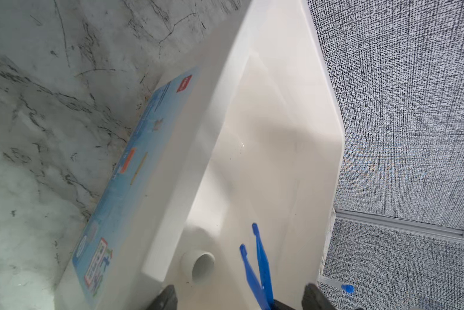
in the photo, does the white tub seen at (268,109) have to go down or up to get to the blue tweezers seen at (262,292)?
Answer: down
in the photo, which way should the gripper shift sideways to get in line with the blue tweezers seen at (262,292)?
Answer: right
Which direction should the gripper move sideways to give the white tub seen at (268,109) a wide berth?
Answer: left
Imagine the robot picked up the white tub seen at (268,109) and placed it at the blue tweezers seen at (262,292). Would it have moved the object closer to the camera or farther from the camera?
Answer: closer
